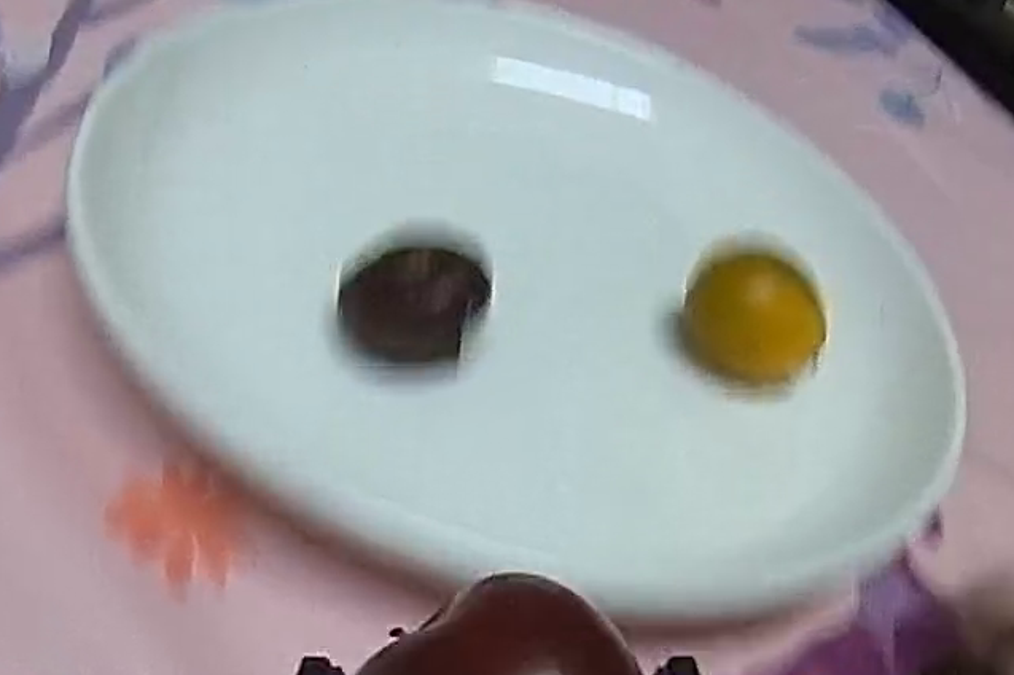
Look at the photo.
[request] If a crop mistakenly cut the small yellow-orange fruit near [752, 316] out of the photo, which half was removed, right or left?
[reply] right
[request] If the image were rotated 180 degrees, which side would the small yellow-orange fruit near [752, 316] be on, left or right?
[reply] left
